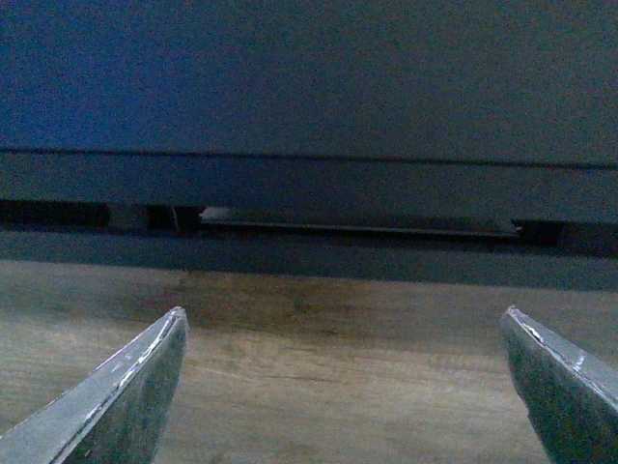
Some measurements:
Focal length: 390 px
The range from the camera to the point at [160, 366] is 8.5 centimetres.
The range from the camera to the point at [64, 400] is 6.7 centimetres.
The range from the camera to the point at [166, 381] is 8.8 centimetres.
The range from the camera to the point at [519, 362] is 9.3 centimetres.
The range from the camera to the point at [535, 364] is 8.6 centimetres.
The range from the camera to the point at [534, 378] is 8.7 centimetres.
